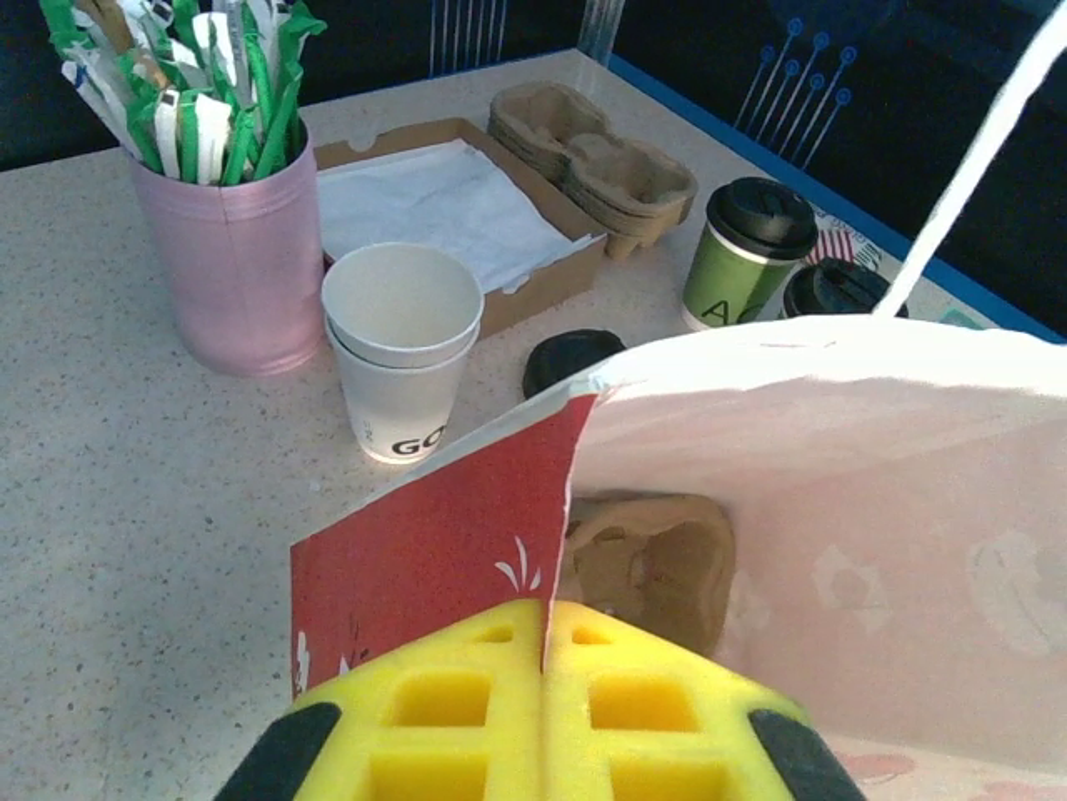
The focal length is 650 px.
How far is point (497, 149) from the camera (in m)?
0.61
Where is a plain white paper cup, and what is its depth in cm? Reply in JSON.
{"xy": [397, 404], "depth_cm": 37.2}
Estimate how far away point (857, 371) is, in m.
0.10
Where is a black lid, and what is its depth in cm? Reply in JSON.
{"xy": [757, 212], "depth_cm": 48.3}
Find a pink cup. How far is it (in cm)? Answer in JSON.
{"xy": [239, 249], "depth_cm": 37.6}
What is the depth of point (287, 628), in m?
0.36
